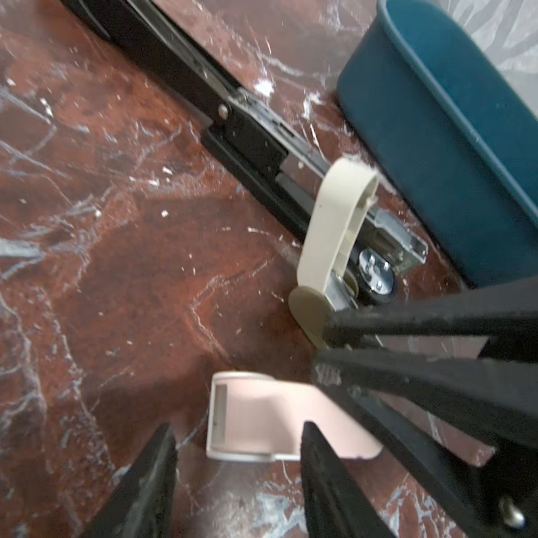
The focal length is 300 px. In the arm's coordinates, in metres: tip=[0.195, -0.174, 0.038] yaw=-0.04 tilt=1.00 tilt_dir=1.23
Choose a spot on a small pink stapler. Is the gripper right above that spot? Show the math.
Small pink stapler: pixel (255, 420)
Spot straight below the gripper: (221, 441)
Error right in the picture ~ 0.011 m
Error up in the picture ~ 0.006 m
Picture right, in the arm's axes = (cos(yaw), sin(yaw)) = (cos(-0.04), sin(-0.04)) = (0.999, -0.040)
Picture up, in the arm's axes = (-sin(yaw), cos(yaw)) = (0.040, 0.999)
Move = error right * picture right + error up * picture up = 0.011 * (0.999, -0.040) + 0.006 * (0.040, 0.999) = (0.011, 0.006) m
Goal = tip + move = (0.195, -0.174) + (0.011, 0.006) = (0.206, -0.168) m
Length of the move = sqrt(0.011**2 + 0.006**2) = 0.013 m
Lined up (within 0.02 m)? 0.013 < 0.02, so yes
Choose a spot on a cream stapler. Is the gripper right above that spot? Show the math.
Cream stapler: pixel (334, 227)
Spot straight below the gripper: (221, 441)
Error right in the picture ~ 0.034 m
Error up in the picture ~ 0.071 m
Picture right, in the arm's axes = (cos(yaw), sin(yaw)) = (cos(-0.04), sin(-0.04)) = (0.999, -0.040)
Picture up, in the arm's axes = (-sin(yaw), cos(yaw)) = (0.040, 0.999)
Move = error right * picture right + error up * picture up = 0.034 * (0.999, -0.040) + 0.071 * (0.040, 0.999) = (0.037, 0.070) m
Goal = tip + move = (0.195, -0.174) + (0.037, 0.070) = (0.232, -0.104) m
Length of the move = sqrt(0.037**2 + 0.070**2) = 0.079 m
Lined up (within 0.02 m)? 0.079 >= 0.02, so no
